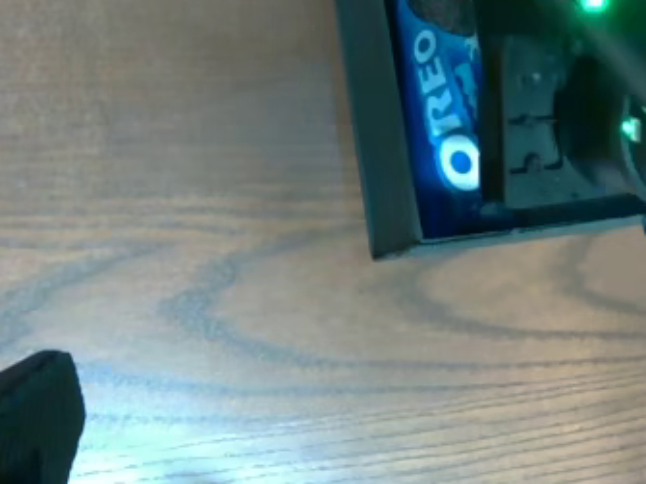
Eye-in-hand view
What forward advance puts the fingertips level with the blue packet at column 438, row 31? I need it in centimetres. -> 25.0 cm
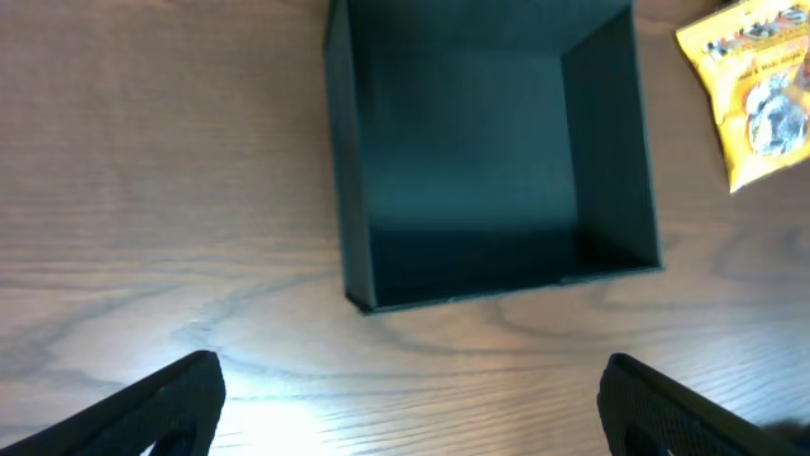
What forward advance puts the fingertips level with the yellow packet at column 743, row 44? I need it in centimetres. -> 32.4 cm
